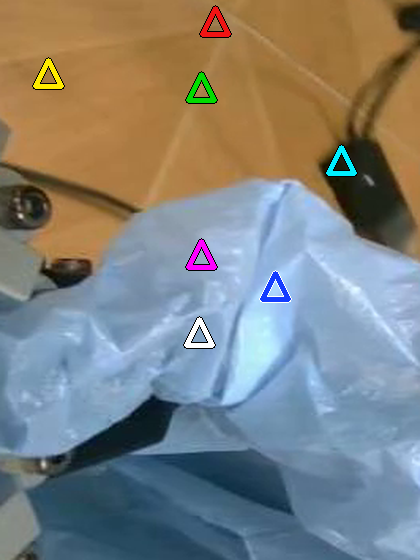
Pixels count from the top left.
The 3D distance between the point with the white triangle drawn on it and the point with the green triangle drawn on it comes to 17.3 in.
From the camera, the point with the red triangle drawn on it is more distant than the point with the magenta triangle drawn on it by 15.7 in.
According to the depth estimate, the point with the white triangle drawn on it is 3.6 in from the camera.
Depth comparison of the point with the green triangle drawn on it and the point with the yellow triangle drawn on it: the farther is the point with the green triangle drawn on it.
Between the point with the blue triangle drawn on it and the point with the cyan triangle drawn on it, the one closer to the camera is the point with the blue triangle drawn on it.
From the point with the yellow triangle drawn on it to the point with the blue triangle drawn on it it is 14.7 in.
